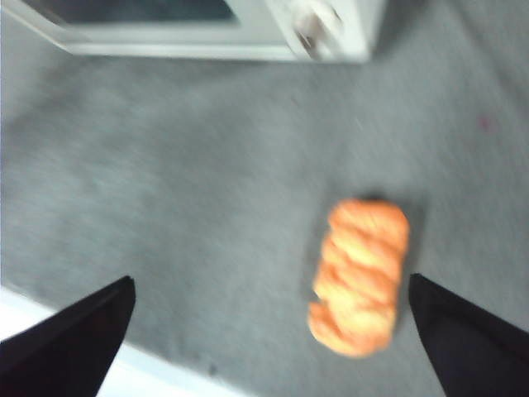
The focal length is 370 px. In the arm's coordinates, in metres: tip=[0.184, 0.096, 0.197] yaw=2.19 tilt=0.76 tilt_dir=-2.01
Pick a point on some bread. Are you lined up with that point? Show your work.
Bread: pixel (359, 277)
Where the gripper would land if lowered vertically: (363, 295)
Gap right in the picture ≈ -0.001 m
Gap up in the picture ≈ 0.012 m
Picture right, in the arm's axes = (cos(yaw), sin(yaw)) = (cos(2.19), sin(2.19)) = (-0.580, 0.814)
Picture up, in the arm's axes = (-sin(yaw), cos(yaw)) = (-0.814, -0.580)
Move = gap right · picture right + gap up · picture up = -0.001 · (-0.580, 0.814) + 0.012 · (-0.814, -0.580) = (-0.009, -0.008) m
Target = tip + move = (0.184, 0.096) + (-0.009, -0.008) = (0.175, 0.088) m
Distance to move = √((-0.009)² + (-0.008)²) = 0.012 m
Lined up (within 0.02 m)? 0.012 < 0.02, so yes
